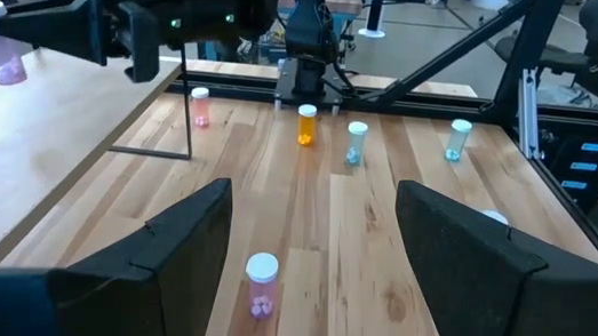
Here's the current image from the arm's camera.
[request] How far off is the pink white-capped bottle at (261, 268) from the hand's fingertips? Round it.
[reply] The separation between the fingertips and the pink white-capped bottle at (261, 268) measures 9 in.
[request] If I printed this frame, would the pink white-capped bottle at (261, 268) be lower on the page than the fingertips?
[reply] Yes.
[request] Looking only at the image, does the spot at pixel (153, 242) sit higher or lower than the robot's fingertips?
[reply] The spot at pixel (153, 242) is lower in the image.
